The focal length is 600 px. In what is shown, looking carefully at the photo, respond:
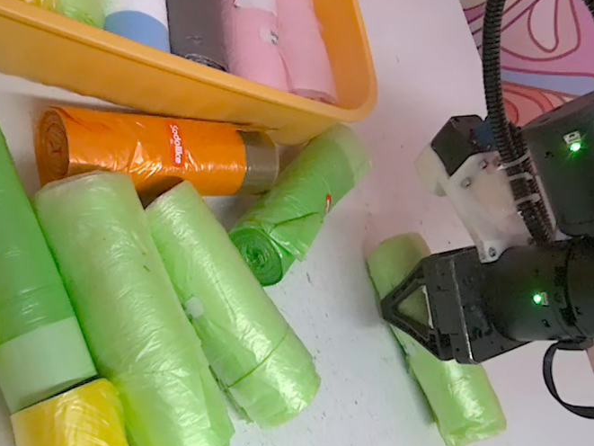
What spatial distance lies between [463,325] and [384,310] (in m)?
0.081

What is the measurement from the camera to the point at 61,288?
0.885 ft

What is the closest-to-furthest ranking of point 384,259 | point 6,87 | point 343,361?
point 6,87 → point 343,361 → point 384,259

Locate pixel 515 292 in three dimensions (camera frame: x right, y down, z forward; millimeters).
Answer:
(132, 41, 379)

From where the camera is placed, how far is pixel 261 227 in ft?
1.198

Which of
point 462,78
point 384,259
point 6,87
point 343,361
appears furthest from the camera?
point 462,78

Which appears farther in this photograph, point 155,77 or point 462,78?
point 462,78

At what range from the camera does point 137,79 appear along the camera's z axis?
33.2 centimetres

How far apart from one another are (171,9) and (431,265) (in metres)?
0.232

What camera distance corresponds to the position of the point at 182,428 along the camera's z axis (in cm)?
27.4

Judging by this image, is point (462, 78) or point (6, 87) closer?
point (6, 87)

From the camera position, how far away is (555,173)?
1.039 feet

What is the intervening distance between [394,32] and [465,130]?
0.293 m

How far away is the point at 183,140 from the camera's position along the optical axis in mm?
348

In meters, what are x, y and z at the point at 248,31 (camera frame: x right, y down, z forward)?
(-0.035, -0.121, 0.418)

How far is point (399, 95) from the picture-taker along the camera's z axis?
24.81 inches

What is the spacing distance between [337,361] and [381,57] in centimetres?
33.0

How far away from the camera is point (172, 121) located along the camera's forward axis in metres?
0.350

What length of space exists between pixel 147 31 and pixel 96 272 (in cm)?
15.0

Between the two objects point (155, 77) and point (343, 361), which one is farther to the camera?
point (343, 361)

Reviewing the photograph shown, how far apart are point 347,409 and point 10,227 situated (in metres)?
0.252

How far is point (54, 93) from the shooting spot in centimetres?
34.7

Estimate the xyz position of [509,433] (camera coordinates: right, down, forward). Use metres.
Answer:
(0.185, 0.175, 0.538)
